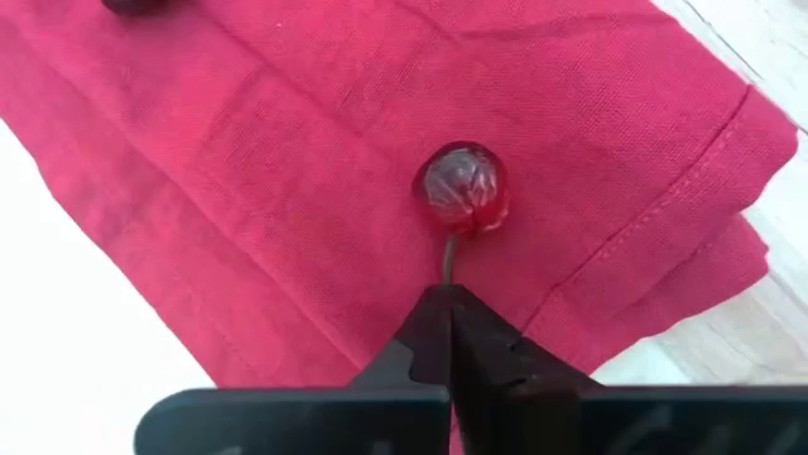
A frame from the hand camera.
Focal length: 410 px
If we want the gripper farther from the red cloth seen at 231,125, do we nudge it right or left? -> right
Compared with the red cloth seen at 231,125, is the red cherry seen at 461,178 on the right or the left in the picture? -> right
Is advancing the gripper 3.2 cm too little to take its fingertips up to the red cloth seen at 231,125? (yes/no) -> no
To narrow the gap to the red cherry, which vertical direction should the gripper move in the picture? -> up
